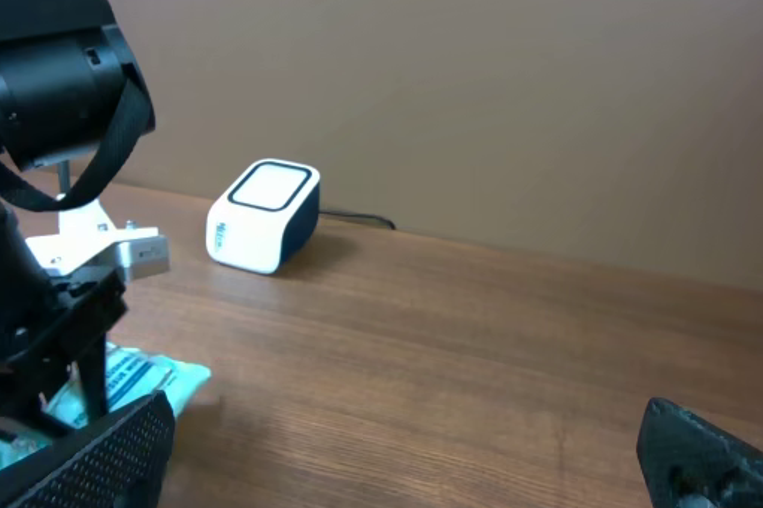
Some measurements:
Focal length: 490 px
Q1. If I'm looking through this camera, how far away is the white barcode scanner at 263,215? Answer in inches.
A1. 19.5 in

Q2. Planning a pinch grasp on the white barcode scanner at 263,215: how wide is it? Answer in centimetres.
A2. 10.9 cm

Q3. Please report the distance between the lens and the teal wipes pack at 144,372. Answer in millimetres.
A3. 301 mm

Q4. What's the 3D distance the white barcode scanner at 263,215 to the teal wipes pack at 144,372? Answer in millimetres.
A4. 222 mm

